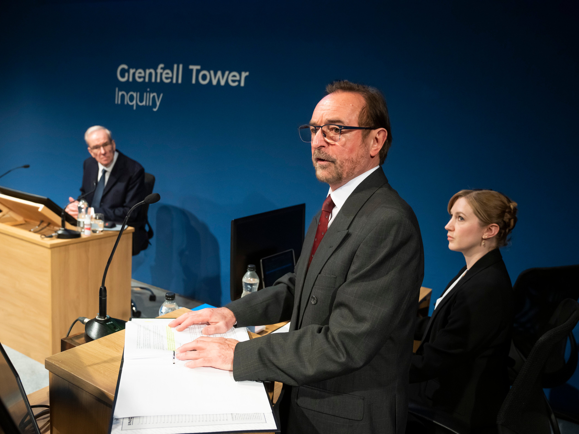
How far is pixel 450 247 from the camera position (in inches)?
86.6

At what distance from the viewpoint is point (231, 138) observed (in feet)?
13.4

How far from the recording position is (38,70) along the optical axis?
555 centimetres

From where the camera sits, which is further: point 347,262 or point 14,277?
point 14,277

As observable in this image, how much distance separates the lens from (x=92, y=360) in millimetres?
1219

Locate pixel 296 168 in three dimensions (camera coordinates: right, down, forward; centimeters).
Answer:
(5, -41, 378)

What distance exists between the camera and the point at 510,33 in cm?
287

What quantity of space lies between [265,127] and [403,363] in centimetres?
300

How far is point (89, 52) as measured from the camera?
5.03 metres

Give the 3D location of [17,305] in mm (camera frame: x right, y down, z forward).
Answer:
(-1882, 611, 3158)

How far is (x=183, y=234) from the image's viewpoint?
4562 millimetres

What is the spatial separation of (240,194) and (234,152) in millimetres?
386

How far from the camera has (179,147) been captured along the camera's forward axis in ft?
14.4

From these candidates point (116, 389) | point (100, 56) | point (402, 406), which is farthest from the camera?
point (100, 56)

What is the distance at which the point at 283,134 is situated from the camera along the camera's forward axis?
381 cm

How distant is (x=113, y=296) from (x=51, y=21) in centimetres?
380

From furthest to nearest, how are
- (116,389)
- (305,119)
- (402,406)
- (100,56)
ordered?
(100,56)
(305,119)
(402,406)
(116,389)

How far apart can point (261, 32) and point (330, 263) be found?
318 centimetres

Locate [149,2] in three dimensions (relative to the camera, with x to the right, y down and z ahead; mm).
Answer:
(-1367, -2098, 4439)

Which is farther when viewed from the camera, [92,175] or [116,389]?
[92,175]

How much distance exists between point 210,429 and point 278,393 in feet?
3.20

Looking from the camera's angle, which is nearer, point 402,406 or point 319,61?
point 402,406

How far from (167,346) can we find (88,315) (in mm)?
2379
